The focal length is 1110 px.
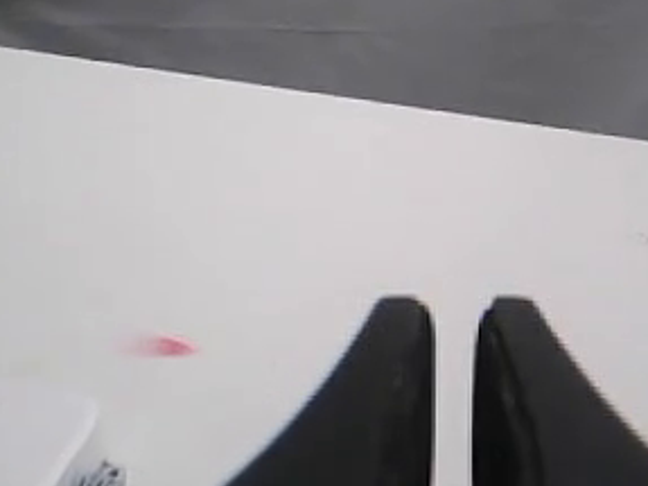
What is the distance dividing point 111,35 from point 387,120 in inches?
28.53

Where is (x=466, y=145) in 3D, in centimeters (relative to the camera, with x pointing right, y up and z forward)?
(8.8, 6.0, 68.6)

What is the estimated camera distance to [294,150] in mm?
674

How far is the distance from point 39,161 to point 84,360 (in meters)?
0.194

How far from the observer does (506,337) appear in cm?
10.6

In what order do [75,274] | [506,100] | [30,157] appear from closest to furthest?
[75,274], [30,157], [506,100]

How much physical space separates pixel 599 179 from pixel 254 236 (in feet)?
0.692

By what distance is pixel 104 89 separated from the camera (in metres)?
0.746

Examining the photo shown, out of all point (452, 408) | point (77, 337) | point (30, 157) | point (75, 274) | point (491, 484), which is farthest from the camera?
point (30, 157)

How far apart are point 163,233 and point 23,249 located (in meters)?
0.067

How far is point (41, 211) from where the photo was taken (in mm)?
606

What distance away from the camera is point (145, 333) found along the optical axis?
516mm

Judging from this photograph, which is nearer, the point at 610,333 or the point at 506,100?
the point at 610,333

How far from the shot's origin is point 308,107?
73.0cm

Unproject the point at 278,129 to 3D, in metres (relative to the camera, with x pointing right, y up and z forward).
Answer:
(-0.028, 0.071, 0.699)

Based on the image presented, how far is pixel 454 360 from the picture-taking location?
500 millimetres

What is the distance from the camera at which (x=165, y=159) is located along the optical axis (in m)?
0.659

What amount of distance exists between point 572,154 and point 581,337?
190 mm

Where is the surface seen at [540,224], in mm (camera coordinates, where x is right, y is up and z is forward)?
(119, 9, 604)

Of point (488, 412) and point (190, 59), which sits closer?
point (488, 412)

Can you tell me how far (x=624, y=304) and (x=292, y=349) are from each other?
6.50 inches

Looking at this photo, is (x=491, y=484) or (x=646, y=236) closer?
(x=491, y=484)

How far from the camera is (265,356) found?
0.502 metres
